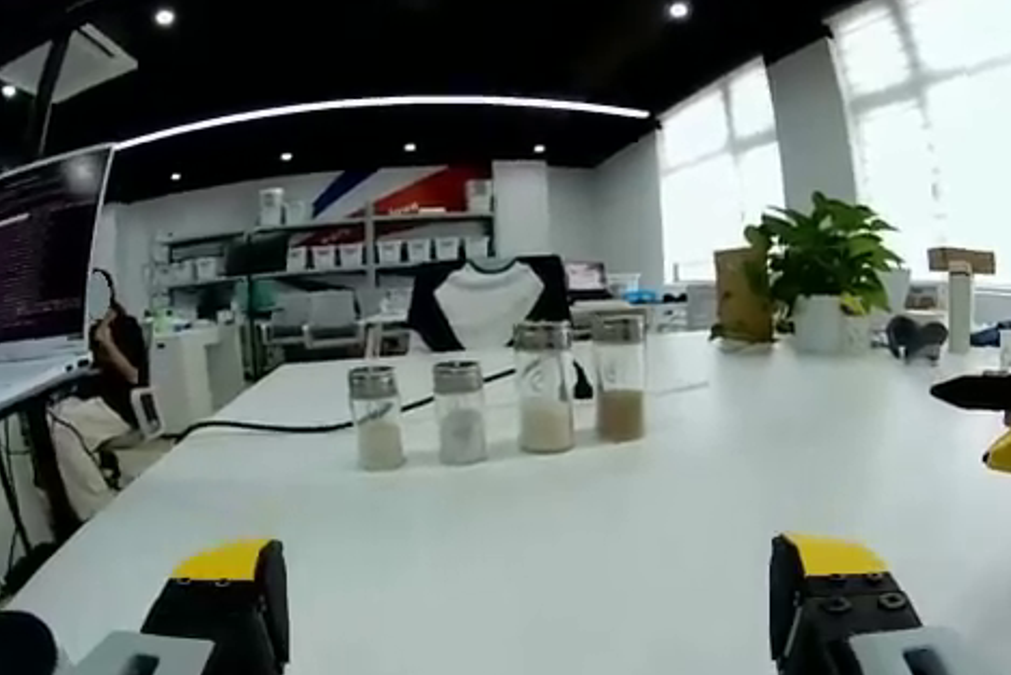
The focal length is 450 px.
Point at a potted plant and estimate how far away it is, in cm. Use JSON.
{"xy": [826, 257], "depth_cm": 83.0}
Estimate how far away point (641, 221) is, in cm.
475.6
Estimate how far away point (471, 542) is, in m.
0.27
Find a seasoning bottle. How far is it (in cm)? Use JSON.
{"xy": [458, 380], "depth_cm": 38.8}
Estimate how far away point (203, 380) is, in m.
2.77
